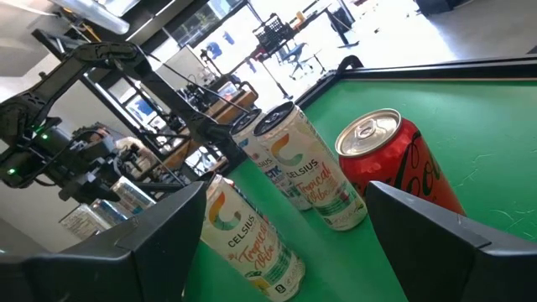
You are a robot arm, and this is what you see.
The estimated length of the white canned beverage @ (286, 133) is 167 mm.
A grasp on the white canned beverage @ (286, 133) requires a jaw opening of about 51 mm.
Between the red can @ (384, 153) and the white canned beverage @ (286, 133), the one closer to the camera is the red can.
